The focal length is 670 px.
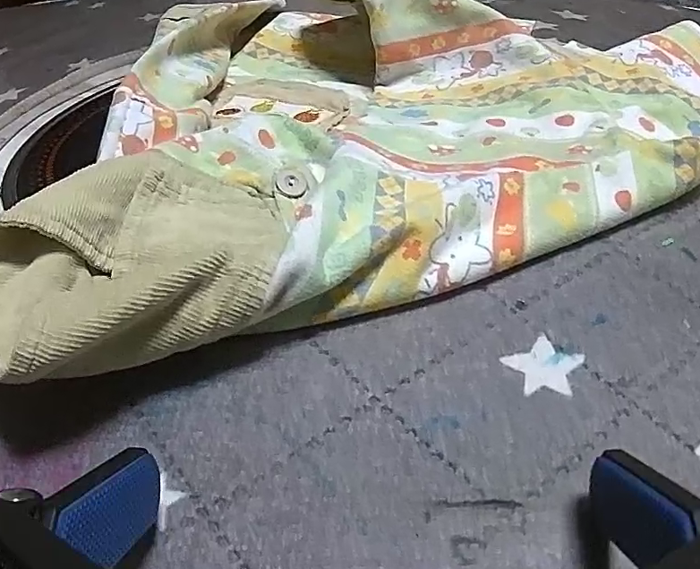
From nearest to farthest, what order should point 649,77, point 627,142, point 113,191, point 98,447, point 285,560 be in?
point 285,560 < point 98,447 < point 113,191 < point 627,142 < point 649,77

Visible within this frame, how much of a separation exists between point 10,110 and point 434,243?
1.053 feet

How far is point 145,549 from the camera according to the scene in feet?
0.493

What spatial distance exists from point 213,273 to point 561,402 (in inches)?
4.11

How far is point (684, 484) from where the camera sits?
0.512 feet

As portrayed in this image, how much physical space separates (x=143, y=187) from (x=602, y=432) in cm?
18.1

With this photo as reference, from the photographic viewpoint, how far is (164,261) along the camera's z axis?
0.575 ft

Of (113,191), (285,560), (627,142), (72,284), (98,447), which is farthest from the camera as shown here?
(627,142)

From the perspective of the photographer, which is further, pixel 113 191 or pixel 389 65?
pixel 389 65

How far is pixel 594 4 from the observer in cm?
53.6

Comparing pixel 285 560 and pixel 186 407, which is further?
pixel 186 407

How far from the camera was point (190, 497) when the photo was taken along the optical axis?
6.40 inches

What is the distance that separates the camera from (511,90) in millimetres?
324

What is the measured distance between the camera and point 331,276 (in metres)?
0.197

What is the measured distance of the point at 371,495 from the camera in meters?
0.162

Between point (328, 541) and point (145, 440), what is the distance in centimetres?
6.1

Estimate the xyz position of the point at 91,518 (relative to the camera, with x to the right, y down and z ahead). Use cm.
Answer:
(-4.5, 4.0, 10.4)

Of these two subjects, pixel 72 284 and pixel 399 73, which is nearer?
pixel 72 284

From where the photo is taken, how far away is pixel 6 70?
461mm

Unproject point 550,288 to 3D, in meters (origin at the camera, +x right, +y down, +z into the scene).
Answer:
(0.069, 0.001, 0.223)

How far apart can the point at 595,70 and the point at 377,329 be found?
21.4 cm

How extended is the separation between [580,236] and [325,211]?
9.7 cm

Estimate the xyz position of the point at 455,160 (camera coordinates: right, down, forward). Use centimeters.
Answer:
(4.4, -5.3, 27.8)
